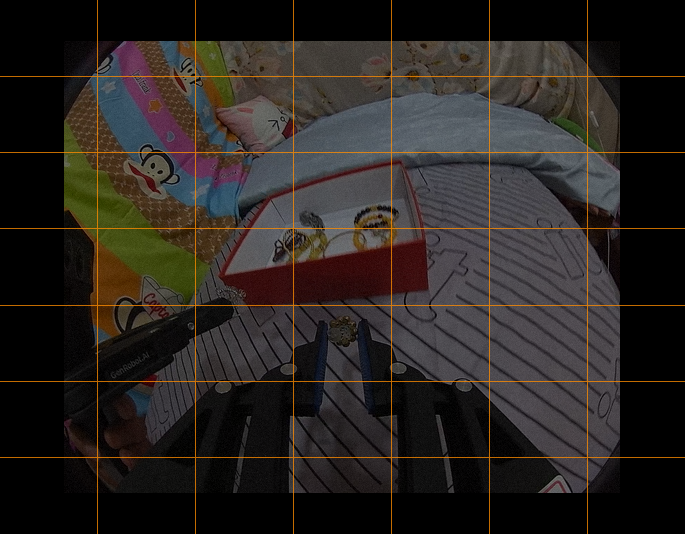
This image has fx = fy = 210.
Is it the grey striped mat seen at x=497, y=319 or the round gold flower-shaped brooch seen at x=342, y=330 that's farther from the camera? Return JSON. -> {"result": "grey striped mat"}
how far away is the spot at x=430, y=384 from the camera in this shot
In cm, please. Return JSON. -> {"result_cm": 6.9}
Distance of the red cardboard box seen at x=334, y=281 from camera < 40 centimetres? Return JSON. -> {"result": true}
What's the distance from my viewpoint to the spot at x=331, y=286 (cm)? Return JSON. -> {"result_cm": 21.3}
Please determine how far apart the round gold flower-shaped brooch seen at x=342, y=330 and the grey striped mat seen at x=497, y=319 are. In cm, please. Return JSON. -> {"result_cm": 14.3}
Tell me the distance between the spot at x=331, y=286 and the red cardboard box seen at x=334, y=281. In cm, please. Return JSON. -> {"result_cm": 1.0}
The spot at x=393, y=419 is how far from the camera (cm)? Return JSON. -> {"result_cm": 14.0}
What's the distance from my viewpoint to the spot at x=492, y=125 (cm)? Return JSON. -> {"result_cm": 39.1}
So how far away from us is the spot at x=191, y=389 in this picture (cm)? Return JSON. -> {"result_cm": 21.0}
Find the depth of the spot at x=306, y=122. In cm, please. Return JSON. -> {"result_cm": 97.6}
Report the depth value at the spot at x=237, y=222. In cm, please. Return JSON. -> {"result_cm": 50.4}
